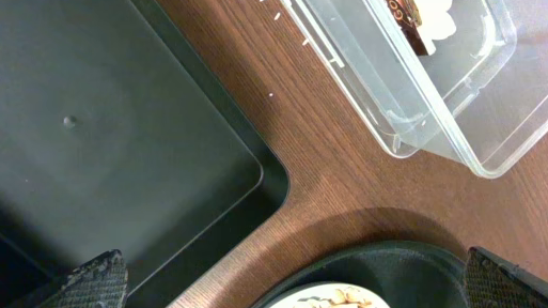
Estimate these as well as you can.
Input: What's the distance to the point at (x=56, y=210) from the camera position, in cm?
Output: 25.2 cm
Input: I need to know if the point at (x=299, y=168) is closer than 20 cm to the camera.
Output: No
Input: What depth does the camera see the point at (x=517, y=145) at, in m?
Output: 0.232 m
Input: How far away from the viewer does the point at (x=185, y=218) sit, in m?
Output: 0.280 m
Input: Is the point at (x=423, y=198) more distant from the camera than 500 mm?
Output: No
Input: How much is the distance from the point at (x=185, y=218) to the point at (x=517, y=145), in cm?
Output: 25.2 cm
